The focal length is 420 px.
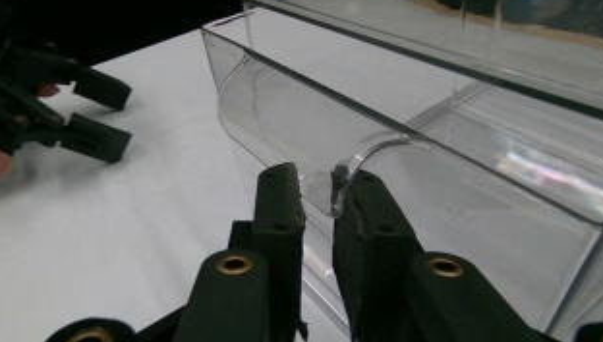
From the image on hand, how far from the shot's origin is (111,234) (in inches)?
9.14

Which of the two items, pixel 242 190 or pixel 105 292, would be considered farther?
pixel 242 190

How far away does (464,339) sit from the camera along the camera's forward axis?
5.5 centimetres

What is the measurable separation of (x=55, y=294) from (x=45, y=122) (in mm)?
104

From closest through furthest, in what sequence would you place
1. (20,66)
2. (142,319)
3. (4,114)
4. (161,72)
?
(142,319), (4,114), (20,66), (161,72)

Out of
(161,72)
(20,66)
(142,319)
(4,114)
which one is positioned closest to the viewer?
(142,319)

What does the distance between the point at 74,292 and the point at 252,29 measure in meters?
0.153

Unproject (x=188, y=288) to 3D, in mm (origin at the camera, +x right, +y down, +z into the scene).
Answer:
(-55, 57, 198)

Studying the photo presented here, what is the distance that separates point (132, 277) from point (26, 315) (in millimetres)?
52

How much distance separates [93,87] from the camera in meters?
0.327

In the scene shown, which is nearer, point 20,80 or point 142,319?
point 142,319

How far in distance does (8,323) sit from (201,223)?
104mm

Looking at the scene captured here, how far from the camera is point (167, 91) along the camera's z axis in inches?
14.50

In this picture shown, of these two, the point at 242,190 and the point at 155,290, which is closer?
the point at 155,290

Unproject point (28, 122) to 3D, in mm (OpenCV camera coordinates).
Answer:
(-156, -28, 232)

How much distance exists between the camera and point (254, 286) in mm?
64

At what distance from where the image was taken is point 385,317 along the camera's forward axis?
80 mm

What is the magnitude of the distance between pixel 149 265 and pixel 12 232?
100 mm

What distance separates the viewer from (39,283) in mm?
209

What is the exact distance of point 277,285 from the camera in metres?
0.078

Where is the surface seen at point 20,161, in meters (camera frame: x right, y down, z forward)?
(-0.210, -0.007, 0.302)

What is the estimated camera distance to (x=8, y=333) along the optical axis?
0.186m

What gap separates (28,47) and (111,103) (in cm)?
6.8
